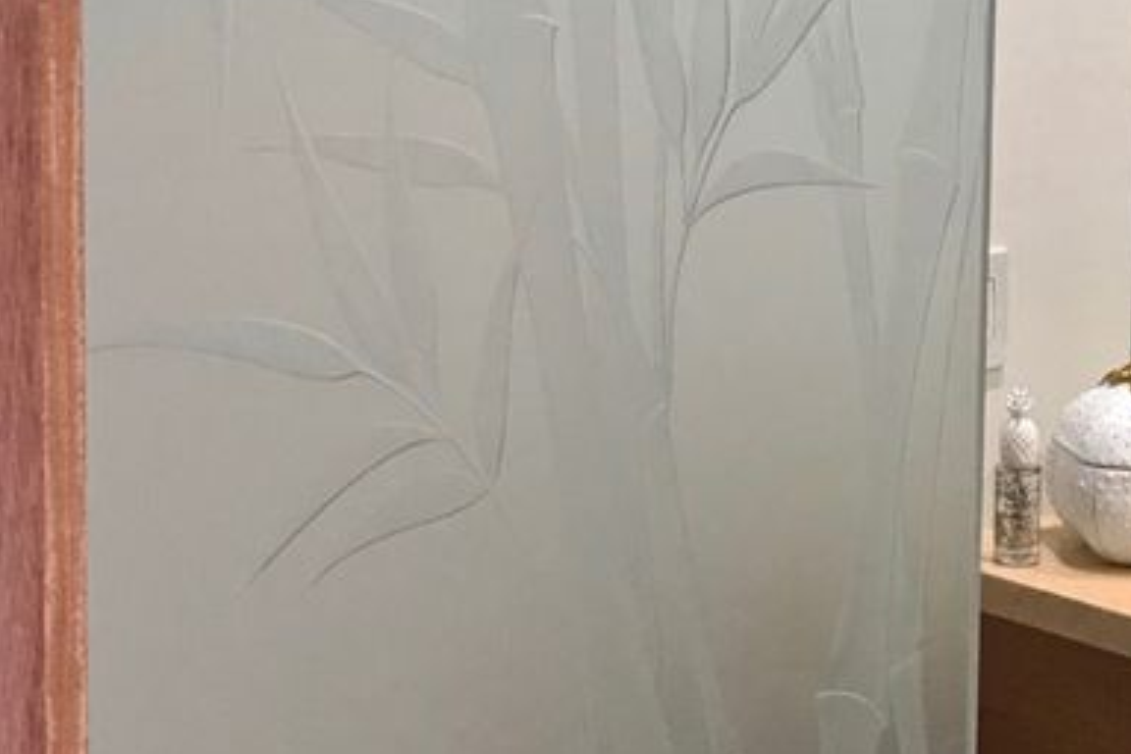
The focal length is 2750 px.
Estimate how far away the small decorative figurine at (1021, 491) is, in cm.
267.8
